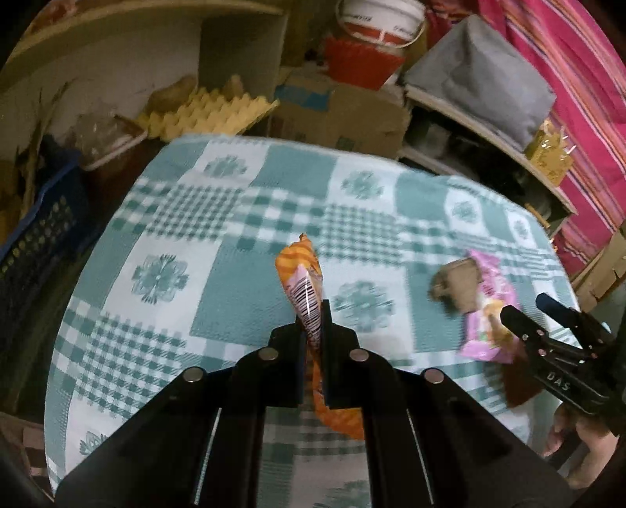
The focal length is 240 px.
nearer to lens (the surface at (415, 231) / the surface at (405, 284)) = the surface at (405, 284)
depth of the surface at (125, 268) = 6.0 inches
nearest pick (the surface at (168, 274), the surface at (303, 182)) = the surface at (168, 274)
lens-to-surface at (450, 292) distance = 7.0 inches
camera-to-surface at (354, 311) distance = 6.8 inches
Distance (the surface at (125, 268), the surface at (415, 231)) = 11.0 inches
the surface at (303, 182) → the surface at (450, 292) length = 7.2 inches
